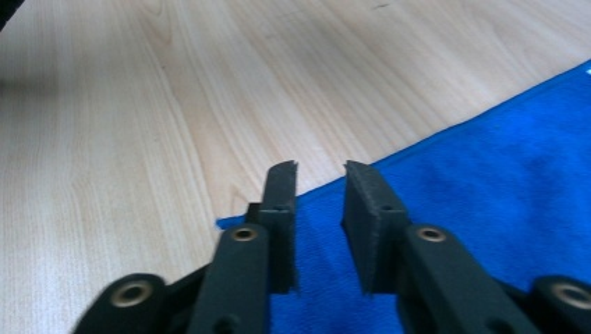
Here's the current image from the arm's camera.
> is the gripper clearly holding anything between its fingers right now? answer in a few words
no, nothing held
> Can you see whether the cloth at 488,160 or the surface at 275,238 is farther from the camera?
the cloth at 488,160
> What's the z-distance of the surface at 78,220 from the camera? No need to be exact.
153 millimetres
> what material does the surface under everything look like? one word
wood
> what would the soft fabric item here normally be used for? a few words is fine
wiping or drying things
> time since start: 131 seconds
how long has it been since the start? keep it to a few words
131 seconds
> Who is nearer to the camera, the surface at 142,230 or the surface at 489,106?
the surface at 142,230
